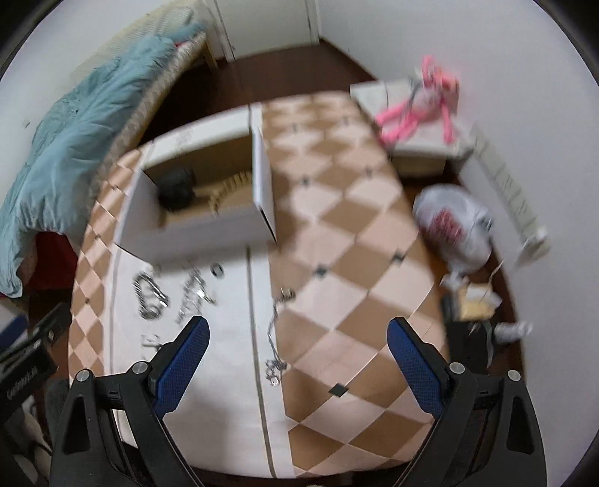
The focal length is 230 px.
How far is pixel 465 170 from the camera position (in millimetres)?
617

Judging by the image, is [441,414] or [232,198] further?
[232,198]

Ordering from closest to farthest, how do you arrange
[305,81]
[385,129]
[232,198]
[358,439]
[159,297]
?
[358,439]
[159,297]
[232,198]
[385,129]
[305,81]

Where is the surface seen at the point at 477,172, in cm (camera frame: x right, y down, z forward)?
(59.2, -27.1, 55.3)

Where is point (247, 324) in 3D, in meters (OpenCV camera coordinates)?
(-0.051, 0.070, 0.222)

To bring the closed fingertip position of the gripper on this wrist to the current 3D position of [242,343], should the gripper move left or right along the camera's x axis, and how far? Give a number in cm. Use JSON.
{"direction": "left", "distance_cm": 5.7}

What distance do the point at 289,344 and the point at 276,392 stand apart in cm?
5.0

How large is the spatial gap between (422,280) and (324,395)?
15.0 centimetres

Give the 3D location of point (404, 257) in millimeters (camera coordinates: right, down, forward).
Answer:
(113, 2, 226)

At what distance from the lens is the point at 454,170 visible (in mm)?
684

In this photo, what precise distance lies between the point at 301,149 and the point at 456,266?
23.55 inches

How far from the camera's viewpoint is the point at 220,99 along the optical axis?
1235 millimetres

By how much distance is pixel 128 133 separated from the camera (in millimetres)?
507

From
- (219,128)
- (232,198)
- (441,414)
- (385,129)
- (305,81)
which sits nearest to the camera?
(441,414)

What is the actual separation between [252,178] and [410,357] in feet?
0.901

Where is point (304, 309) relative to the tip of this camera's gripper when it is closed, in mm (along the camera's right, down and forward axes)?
(5, 16, 92)

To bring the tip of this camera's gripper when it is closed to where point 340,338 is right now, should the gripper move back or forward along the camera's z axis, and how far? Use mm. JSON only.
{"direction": "forward", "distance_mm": 77}

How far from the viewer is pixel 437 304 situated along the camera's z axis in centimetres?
20.3

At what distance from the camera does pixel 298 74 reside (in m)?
1.251

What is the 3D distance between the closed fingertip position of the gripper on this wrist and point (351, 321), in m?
0.099

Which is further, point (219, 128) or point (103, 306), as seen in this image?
point (219, 128)

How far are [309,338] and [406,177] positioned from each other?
0.767 meters

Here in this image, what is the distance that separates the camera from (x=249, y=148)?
261 mm

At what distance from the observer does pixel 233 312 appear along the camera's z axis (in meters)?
0.229

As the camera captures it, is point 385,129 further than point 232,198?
Yes

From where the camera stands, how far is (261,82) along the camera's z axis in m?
1.254

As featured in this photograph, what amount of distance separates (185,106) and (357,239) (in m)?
1.743
